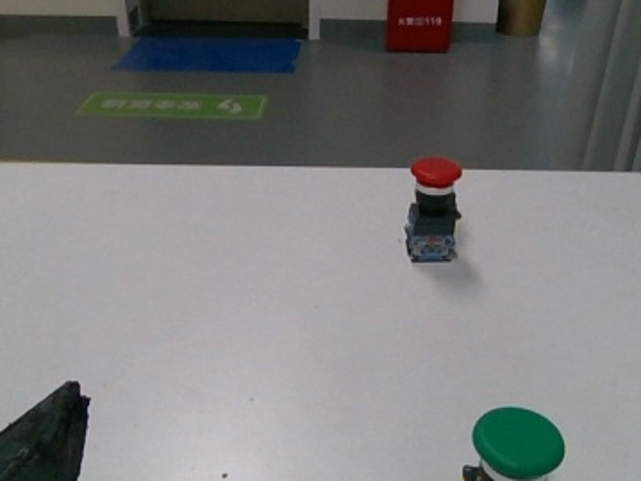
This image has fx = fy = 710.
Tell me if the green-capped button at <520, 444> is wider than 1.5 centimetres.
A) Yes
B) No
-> A)
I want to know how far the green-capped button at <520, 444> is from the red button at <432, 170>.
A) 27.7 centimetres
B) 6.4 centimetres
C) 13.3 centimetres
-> A)
